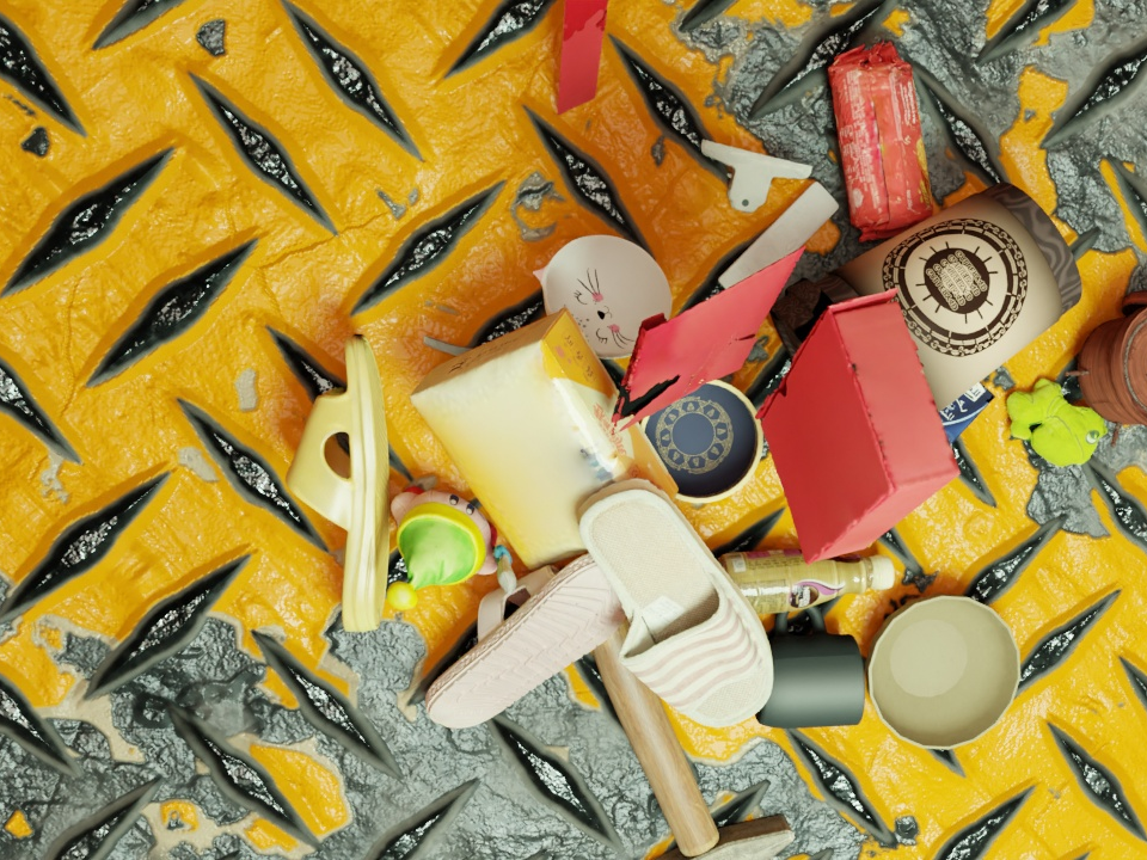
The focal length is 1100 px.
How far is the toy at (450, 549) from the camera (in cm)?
94.8
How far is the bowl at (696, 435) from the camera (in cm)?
100.3
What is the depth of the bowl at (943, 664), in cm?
107.0
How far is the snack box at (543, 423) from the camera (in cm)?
92.9
